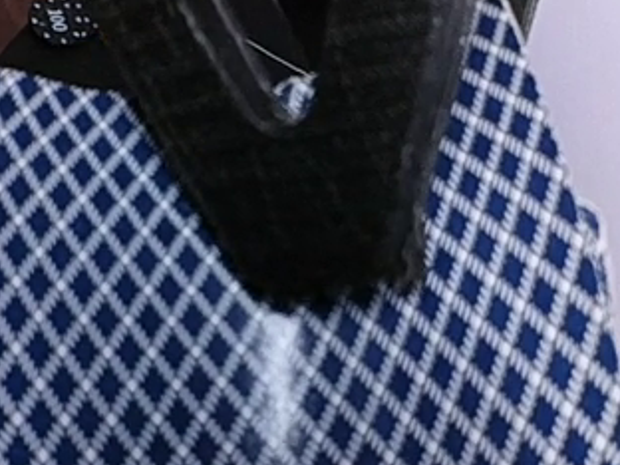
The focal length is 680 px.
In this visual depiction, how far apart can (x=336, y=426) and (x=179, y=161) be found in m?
0.027

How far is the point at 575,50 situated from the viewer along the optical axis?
59.9 centimetres

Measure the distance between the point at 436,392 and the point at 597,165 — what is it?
60.0 centimetres

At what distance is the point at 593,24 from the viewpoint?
0.584 m

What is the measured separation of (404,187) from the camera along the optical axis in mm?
56

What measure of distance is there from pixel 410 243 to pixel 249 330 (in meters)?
0.016

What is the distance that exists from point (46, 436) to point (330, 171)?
3.2 cm

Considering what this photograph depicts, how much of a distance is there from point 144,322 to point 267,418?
0.043 feet

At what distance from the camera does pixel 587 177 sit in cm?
59.9

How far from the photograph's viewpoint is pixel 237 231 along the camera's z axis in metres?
0.061

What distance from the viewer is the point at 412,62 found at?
0.052m

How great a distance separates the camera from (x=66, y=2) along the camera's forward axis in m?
0.412

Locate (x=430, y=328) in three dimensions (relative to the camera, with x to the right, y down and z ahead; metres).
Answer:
(0.010, 0.008, 0.056)

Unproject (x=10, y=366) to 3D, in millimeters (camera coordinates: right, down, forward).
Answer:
(-25, 11, 51)

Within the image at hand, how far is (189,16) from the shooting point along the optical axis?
2.23 inches

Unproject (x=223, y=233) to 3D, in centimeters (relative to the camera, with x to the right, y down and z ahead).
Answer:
(-0.8, 0.0, 6.1)

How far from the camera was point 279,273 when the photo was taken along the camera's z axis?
0.061 metres
